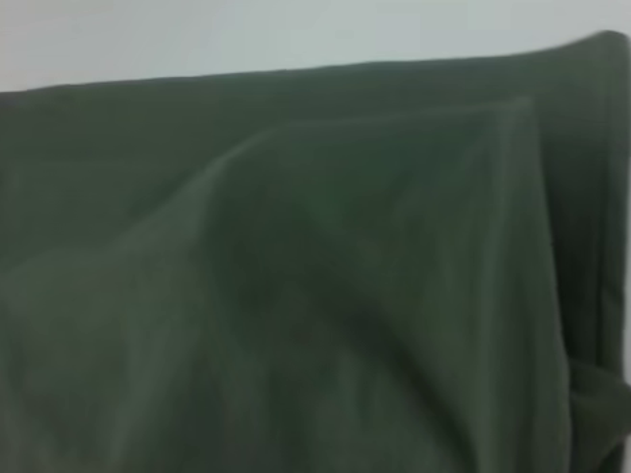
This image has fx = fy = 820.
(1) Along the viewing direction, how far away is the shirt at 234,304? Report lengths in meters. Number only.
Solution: 0.302
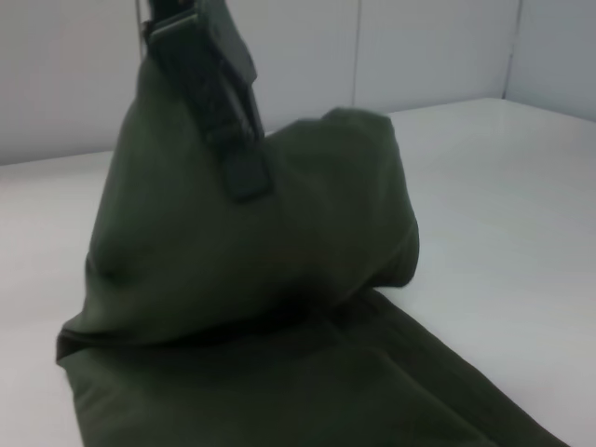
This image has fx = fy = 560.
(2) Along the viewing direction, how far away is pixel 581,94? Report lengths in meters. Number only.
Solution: 1.073
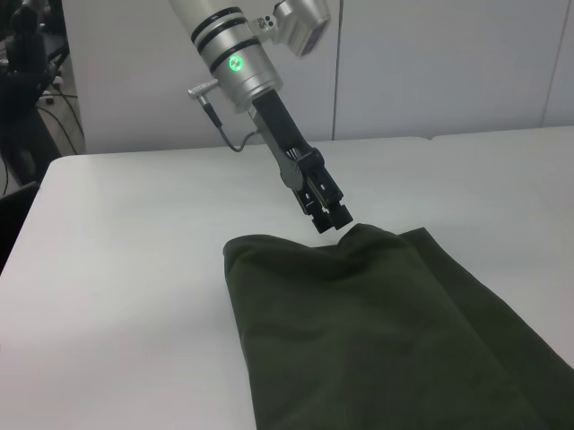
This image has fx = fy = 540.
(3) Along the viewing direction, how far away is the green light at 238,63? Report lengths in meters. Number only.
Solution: 0.490
